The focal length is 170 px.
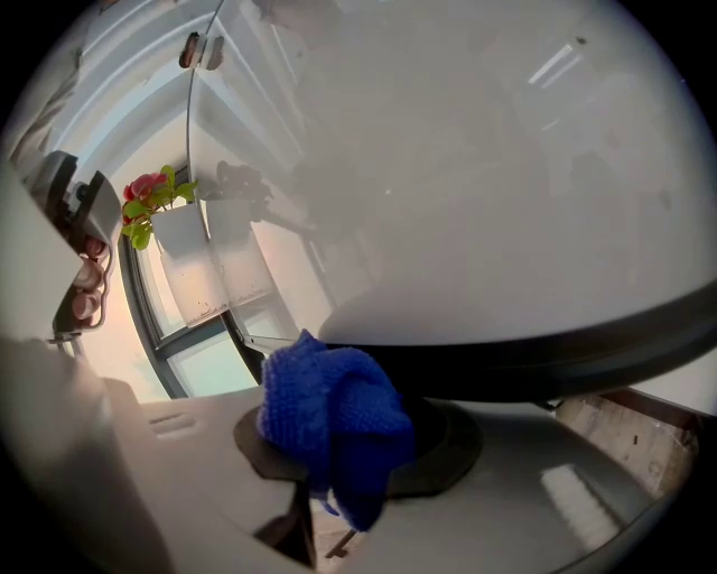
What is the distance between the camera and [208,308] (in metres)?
0.169

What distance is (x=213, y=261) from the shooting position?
18.7cm

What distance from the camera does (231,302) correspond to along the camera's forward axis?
7.64 inches

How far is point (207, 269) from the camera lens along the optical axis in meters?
0.179

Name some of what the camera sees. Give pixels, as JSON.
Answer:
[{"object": "bunched knitted cloth", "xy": [334, 425]}]
